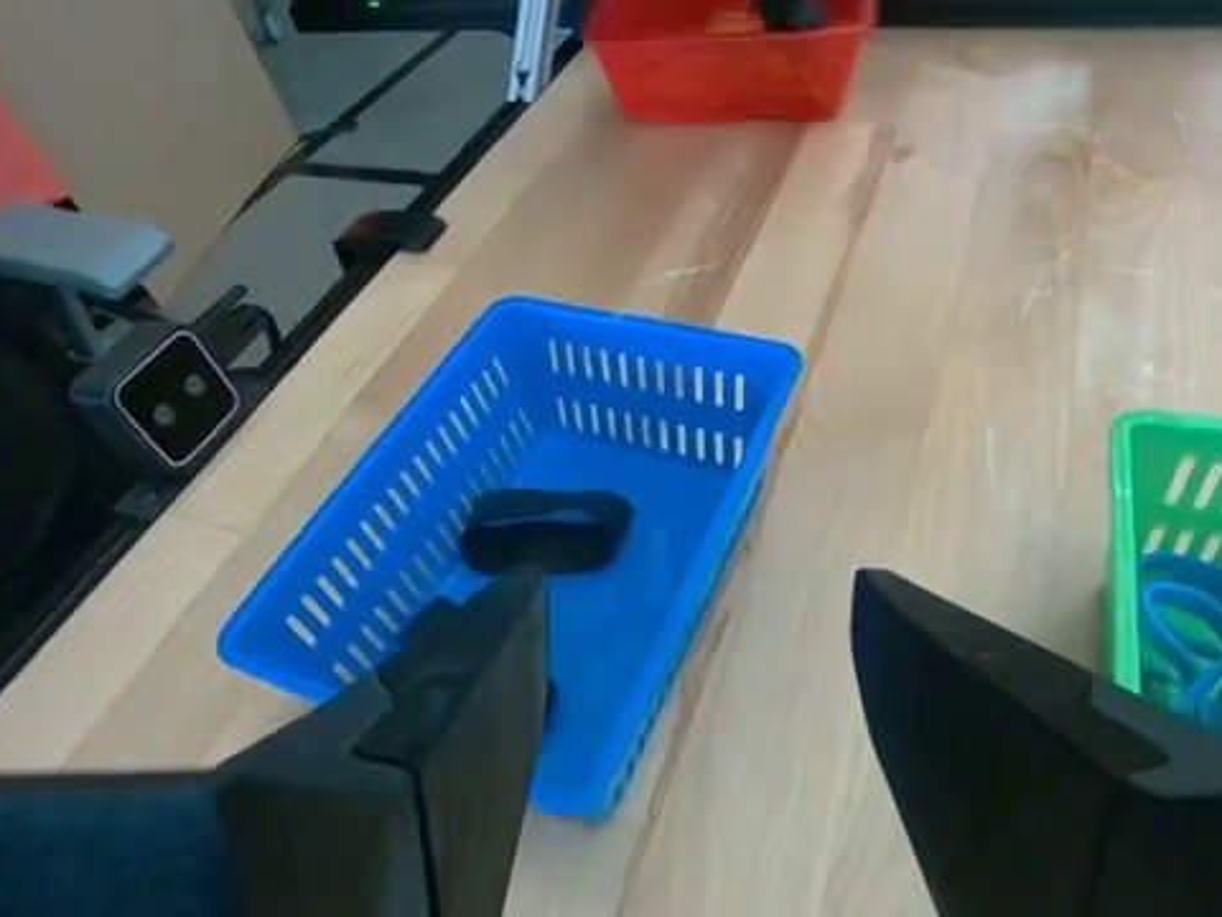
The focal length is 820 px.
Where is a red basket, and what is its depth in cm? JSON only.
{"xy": [688, 75], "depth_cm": 43.2}
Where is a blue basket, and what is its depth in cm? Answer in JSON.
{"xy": [581, 398], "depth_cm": 30.3}
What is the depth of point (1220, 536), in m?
0.226
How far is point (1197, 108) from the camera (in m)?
0.408
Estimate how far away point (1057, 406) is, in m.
0.295
